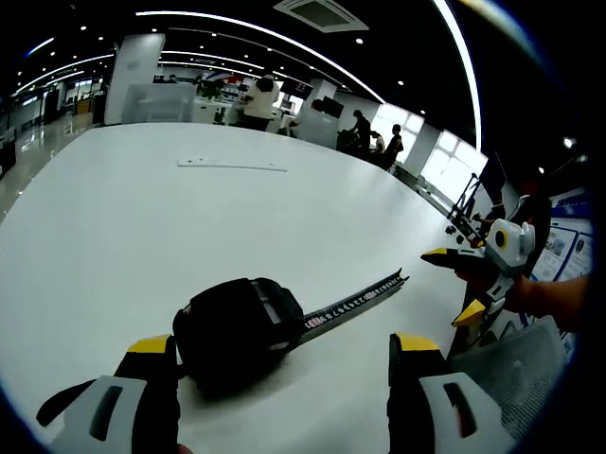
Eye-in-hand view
the case at x=238, y=326 camera depth: 94 mm
point x=256, y=161 distance from lens: 529 mm
camera depth of point x=414, y=130: 4339 mm
range to point x=311, y=300: 223 mm
line length the case at x=238, y=326 to point x=311, y=300: 140 mm
